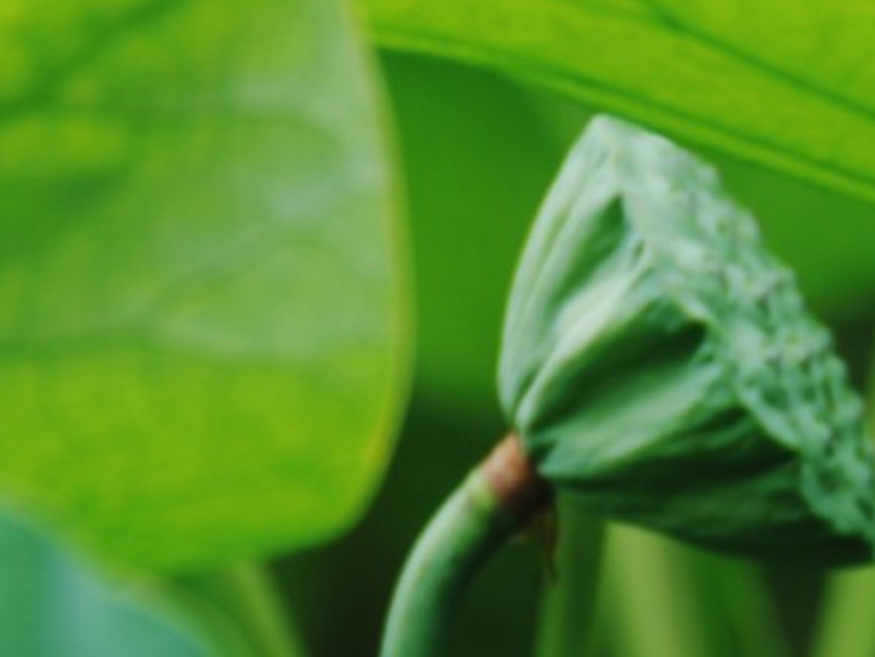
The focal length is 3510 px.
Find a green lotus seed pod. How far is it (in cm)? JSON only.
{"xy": [682, 364], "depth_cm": 65.4}
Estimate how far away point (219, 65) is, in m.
0.549
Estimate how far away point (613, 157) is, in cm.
67.3
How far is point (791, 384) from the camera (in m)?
0.664
